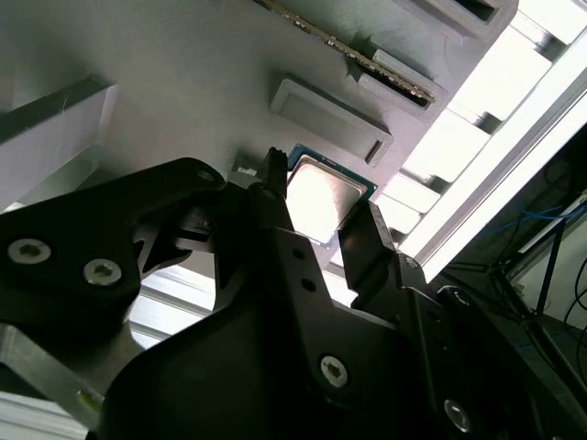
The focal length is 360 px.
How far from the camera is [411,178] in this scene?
0.201m

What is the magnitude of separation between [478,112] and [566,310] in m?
1.432

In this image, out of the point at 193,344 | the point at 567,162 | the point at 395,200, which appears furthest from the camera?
the point at 567,162

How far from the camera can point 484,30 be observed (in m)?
0.132

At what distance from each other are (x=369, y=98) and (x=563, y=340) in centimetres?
162.7

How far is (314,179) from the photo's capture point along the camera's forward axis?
148mm

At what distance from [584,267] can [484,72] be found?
131.2 centimetres

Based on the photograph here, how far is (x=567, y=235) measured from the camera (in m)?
1.074

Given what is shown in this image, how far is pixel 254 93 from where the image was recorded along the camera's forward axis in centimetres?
17.0

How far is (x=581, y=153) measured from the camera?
1.014 meters

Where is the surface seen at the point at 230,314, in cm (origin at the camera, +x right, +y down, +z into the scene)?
(-1.3, 2.0, 7.5)

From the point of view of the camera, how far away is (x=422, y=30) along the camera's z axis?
0.155 metres

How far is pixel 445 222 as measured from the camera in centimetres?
21.7

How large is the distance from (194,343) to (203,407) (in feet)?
0.039

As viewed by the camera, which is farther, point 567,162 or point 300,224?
point 567,162

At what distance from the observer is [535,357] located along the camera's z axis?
1614 mm

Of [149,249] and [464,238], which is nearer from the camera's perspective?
[149,249]

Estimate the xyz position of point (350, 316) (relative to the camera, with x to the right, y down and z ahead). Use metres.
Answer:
(0.014, 0.024, 0.087)

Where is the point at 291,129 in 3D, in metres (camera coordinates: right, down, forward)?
(-0.001, -0.043, 0.179)

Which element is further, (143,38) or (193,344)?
(143,38)

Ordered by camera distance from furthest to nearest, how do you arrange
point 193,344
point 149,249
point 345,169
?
point 345,169 → point 149,249 → point 193,344

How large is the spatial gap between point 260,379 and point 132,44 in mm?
156

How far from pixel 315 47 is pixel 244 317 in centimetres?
12.8
